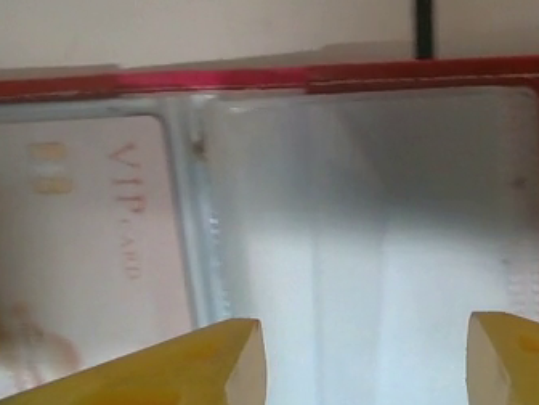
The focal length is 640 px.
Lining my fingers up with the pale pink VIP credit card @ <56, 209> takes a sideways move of 7 cm left.
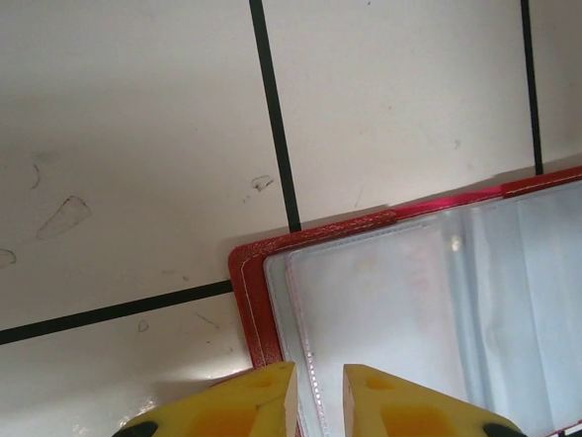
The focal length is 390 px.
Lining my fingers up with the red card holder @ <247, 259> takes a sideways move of 2 cm left.
